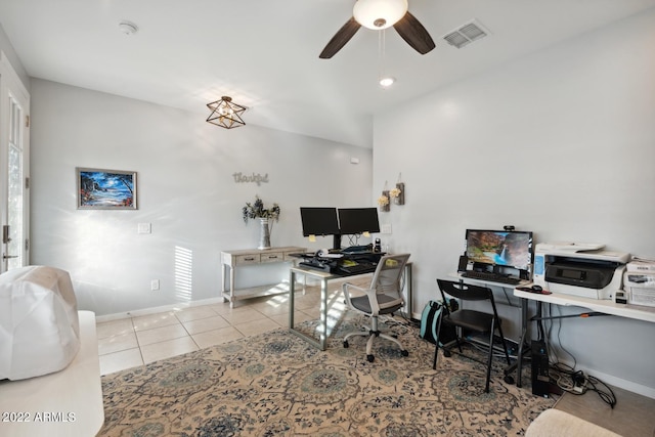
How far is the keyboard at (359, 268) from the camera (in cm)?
305.5
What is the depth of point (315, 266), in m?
3.18
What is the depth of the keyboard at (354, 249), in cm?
351.7
